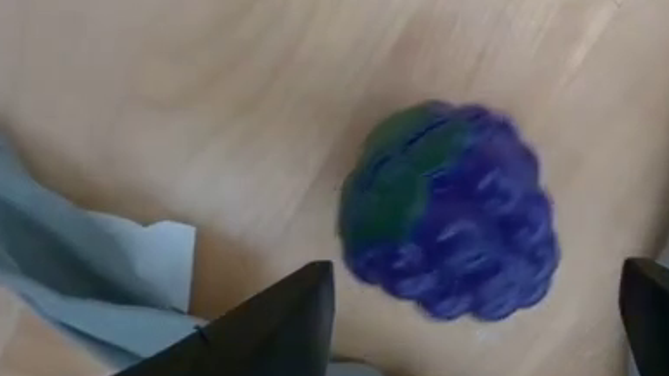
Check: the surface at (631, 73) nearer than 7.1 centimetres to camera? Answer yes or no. No
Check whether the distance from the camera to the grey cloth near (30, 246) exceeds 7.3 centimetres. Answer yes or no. Yes
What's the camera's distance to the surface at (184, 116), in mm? Approximately 135 millimetres
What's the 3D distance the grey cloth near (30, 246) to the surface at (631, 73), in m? Approximately 0.152 metres
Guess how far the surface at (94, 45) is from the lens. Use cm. Approximately 12.7 centimetres
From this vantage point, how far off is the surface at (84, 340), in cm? Approximately 12.8 centimetres
